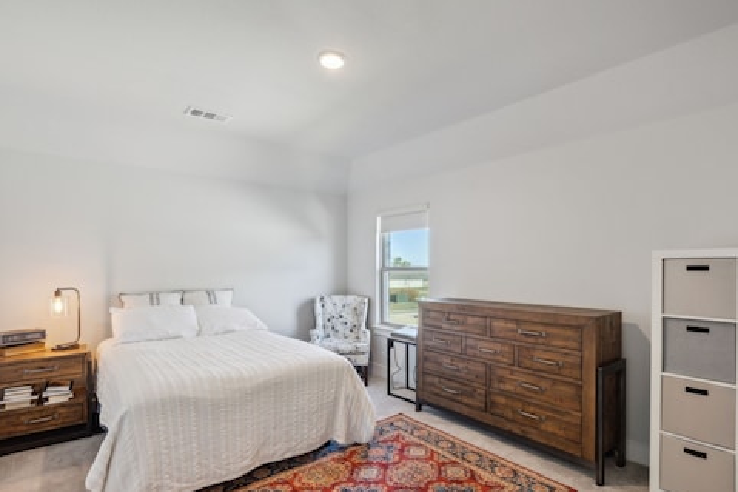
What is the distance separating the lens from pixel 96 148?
3.66 metres

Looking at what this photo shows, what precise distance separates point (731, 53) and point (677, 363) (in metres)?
1.71

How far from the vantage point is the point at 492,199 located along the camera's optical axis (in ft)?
12.2

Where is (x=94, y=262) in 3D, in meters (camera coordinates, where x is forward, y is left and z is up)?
(3.72, 2.52, -0.17)

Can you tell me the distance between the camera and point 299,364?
2693mm

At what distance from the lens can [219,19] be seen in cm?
215

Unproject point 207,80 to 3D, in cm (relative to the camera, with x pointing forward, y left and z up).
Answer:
(285, 111, 113)

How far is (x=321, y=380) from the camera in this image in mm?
2752

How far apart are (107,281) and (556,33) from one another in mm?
4065

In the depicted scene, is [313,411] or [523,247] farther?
[523,247]

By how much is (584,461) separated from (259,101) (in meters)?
3.37

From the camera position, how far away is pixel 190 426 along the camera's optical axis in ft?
7.31

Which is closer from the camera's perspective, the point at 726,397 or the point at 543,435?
the point at 726,397

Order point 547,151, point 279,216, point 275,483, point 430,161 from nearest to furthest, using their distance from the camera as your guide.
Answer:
point 275,483 < point 547,151 < point 430,161 < point 279,216

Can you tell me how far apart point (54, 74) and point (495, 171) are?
338cm

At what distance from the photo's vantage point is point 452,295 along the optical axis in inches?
160

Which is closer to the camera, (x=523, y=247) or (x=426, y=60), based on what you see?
(x=426, y=60)

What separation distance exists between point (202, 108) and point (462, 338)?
9.19 ft

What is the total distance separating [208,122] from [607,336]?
3563 millimetres

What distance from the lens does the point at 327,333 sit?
16.0ft

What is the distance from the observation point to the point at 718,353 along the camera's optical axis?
2.12 metres

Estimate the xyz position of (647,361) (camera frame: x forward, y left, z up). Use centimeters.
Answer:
(271, -188, -79)

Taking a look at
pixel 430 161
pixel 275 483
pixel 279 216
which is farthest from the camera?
pixel 279 216
